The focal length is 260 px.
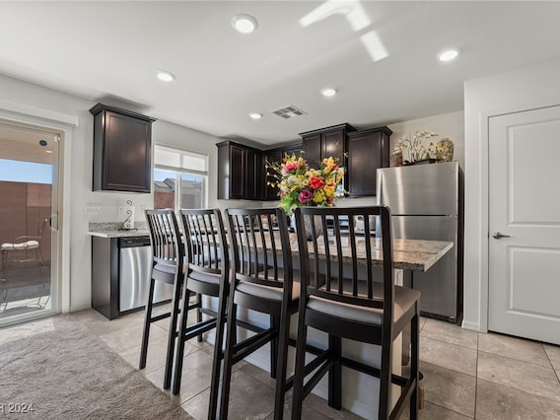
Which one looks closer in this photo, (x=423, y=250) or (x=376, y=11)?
(x=423, y=250)

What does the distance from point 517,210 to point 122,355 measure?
12.3 feet

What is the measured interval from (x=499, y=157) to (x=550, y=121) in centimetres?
45

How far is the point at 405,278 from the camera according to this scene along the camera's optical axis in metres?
3.01

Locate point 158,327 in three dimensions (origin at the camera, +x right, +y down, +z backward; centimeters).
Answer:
(-124, 121, -271)

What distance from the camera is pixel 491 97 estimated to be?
2.43 m

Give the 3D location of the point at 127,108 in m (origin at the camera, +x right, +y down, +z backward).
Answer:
(-2.01, -1.34, -3.53)

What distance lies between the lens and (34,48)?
90.6 inches

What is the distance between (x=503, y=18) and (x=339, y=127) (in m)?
2.28

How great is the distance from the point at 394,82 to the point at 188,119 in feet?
9.43

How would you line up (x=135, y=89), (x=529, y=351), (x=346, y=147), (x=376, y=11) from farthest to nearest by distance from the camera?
(x=346, y=147), (x=135, y=89), (x=529, y=351), (x=376, y=11)

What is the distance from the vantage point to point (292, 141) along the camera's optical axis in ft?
16.0

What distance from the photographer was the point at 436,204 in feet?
9.10

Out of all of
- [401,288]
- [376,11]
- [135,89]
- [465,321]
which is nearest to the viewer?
[401,288]

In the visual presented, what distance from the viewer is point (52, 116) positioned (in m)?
3.02

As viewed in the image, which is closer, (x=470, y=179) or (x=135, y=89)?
(x=470, y=179)

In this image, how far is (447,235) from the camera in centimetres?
271

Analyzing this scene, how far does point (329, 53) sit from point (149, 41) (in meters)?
1.49

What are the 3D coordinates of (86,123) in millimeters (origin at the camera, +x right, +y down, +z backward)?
(-2373, -1062, -3302)

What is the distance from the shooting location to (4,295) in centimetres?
291

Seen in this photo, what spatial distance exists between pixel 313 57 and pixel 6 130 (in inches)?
127

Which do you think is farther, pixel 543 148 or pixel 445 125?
pixel 445 125

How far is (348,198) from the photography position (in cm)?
416
